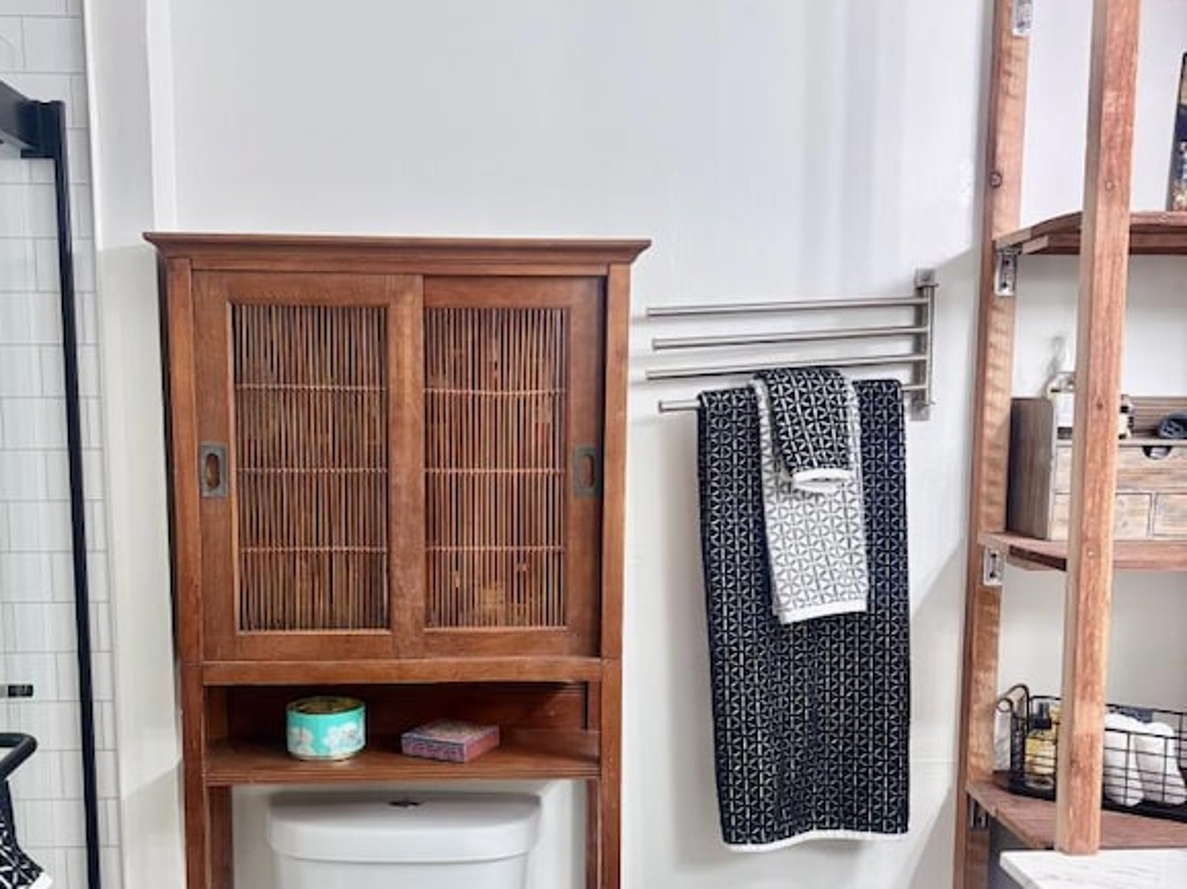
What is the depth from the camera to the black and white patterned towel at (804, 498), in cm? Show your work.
Edge pixels: (804, 371), (822, 619)
Actual span across the view ≈ 37.6 cm
Span in pixels = √((822 − 804)² + (619 − 371)²) = 249 px
Focal length ≈ 1320 px
Depth = focal length × actual span ÷ span in pixels = 1320 × 37.6 ÷ 249 = 199.3 cm
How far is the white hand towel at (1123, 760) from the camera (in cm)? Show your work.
Edge pixels: (1121, 714), (1124, 808)
Actual span across the view ≈ 14.0 cm
Span in pixels = √((1124 − 1121)² + (808 − 714)²) = 94 px
Depth = focal length × actual span ÷ span in pixels = 1320 × 14.0 ÷ 94 = 196.6 cm
